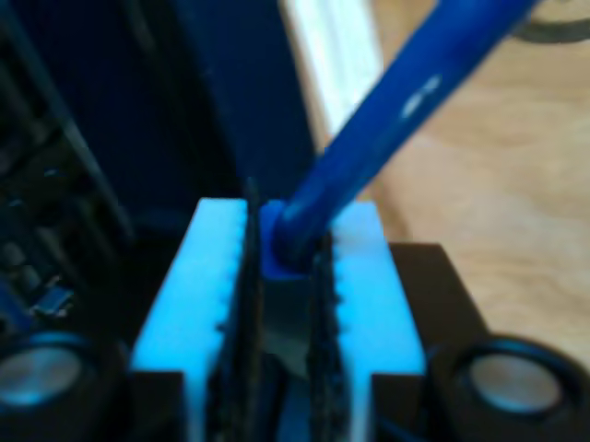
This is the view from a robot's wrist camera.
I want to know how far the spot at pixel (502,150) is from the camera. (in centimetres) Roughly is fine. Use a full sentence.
The spot at pixel (502,150) appears at a camera distance of 32 cm.
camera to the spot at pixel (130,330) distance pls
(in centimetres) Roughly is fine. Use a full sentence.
The distance between the lens and the spot at pixel (130,330) is 7 cm.
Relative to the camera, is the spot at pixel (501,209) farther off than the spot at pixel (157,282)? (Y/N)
Y.
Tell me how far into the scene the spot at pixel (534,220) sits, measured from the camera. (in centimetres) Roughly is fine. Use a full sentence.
The spot at pixel (534,220) lies at roughly 34 cm from the camera.
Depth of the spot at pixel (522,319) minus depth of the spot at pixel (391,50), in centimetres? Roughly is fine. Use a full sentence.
The depth of the spot at pixel (522,319) minus the depth of the spot at pixel (391,50) comes out to 9 cm.
